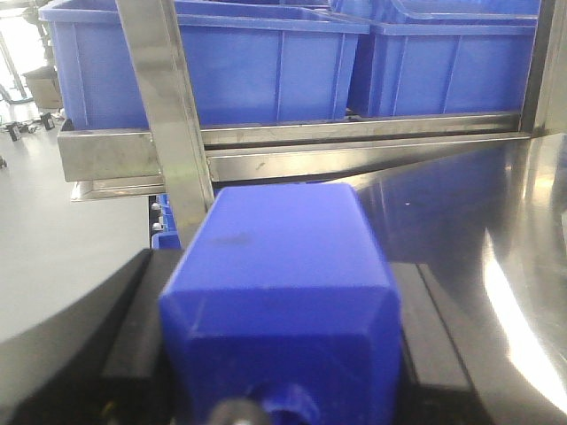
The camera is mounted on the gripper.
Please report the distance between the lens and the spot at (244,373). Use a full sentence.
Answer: The camera sees the spot at (244,373) at a depth of 2.9in.
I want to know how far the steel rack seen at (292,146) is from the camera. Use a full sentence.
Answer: In camera coordinates, the steel rack seen at (292,146) has a depth of 26.7in.
